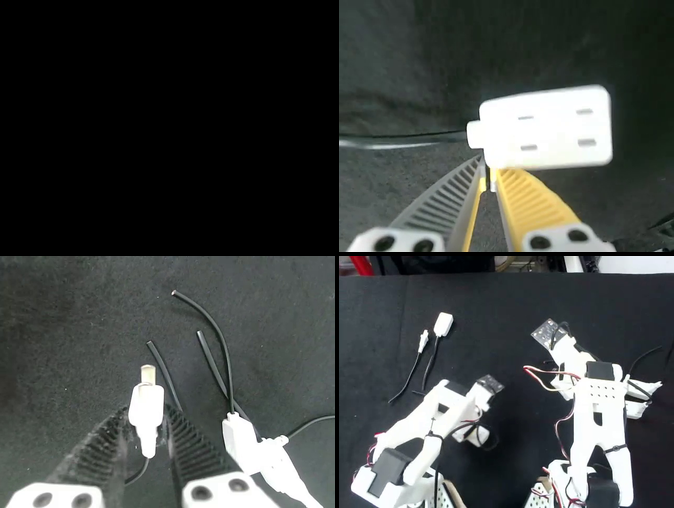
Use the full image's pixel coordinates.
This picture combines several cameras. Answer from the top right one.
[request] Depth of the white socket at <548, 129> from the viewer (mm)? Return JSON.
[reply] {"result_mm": 102}
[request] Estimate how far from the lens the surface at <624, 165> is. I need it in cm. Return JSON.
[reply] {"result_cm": 14.1}
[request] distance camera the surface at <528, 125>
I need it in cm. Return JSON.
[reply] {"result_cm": 10.4}
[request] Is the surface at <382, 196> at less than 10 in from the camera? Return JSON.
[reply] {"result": true}
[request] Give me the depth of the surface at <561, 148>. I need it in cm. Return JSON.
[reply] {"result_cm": 10.3}
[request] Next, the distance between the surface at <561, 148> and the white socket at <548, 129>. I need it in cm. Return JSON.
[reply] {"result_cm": 1.0}
